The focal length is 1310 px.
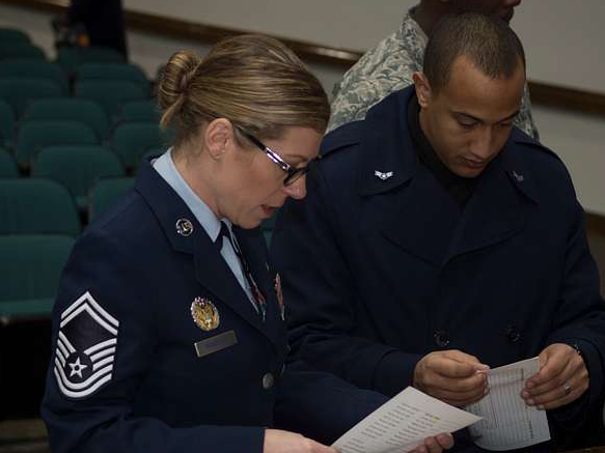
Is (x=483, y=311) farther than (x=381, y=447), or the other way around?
(x=483, y=311)

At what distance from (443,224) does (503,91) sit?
11.8 inches

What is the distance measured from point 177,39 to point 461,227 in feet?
36.3

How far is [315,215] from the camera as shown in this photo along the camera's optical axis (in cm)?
247

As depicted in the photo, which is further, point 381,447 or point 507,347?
point 507,347

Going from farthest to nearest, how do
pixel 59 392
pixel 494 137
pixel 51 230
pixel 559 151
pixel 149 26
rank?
pixel 149 26 > pixel 559 151 > pixel 51 230 > pixel 494 137 > pixel 59 392

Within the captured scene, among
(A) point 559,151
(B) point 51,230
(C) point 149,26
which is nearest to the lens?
(B) point 51,230

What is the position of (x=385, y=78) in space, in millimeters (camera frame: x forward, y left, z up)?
(2960, -187, 335)

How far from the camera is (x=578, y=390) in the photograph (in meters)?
2.35

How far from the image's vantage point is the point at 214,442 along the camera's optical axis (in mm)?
1917

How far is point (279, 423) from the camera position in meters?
2.36

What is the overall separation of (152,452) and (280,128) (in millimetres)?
521

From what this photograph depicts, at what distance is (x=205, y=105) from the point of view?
6.62 feet

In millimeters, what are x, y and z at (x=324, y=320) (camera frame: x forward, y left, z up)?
(2436, -41, -176)

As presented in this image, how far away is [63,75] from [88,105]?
141cm

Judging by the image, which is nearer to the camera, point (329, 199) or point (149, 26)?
point (329, 199)

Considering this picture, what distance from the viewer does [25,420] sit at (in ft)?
17.5

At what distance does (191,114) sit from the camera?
204 cm

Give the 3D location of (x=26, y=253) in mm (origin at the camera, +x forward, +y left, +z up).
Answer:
(5155, 1084, -106)

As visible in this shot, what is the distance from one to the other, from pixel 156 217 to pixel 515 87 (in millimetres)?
727

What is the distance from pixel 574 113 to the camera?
9.55m

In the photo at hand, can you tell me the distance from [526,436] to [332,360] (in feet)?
1.29

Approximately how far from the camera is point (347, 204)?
8.09 feet
